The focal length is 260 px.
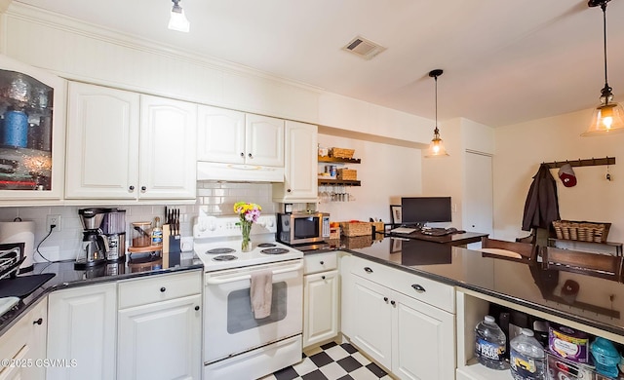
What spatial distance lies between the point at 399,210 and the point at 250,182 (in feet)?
7.02

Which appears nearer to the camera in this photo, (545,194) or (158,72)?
(158,72)

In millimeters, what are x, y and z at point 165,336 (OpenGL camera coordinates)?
(-927, -927, -1643)

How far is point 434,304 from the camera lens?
5.02ft

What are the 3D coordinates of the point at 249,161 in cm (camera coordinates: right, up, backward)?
(-55, 25, -227)

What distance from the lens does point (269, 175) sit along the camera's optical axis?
92.9 inches

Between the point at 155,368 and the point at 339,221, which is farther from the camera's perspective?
the point at 339,221

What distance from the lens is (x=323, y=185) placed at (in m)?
2.98

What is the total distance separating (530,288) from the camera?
125 cm

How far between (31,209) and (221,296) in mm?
1401

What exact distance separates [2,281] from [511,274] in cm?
279

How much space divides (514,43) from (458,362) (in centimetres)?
212

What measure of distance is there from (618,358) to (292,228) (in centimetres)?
201

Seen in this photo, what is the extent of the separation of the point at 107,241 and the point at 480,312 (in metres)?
2.41

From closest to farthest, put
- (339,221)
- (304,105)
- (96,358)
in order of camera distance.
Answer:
(96,358), (304,105), (339,221)

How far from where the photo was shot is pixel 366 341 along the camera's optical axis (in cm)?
207

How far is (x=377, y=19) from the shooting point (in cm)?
161

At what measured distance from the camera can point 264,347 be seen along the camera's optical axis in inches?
76.6

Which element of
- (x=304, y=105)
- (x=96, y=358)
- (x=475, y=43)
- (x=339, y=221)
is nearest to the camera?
(x=96, y=358)

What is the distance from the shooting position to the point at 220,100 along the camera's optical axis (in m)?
2.14

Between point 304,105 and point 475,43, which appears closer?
point 475,43

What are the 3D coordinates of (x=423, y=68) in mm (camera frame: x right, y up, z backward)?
(956, 1039, -2227)

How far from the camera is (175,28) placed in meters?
1.28
